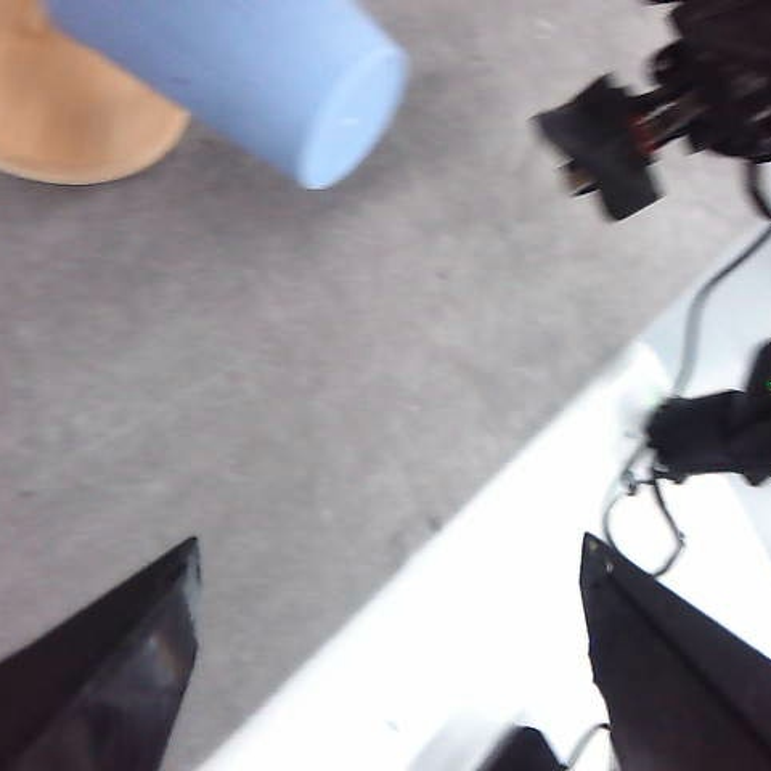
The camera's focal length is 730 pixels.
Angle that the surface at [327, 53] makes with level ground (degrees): 28
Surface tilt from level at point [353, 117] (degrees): 63
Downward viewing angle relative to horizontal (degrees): 53
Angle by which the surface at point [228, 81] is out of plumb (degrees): 14
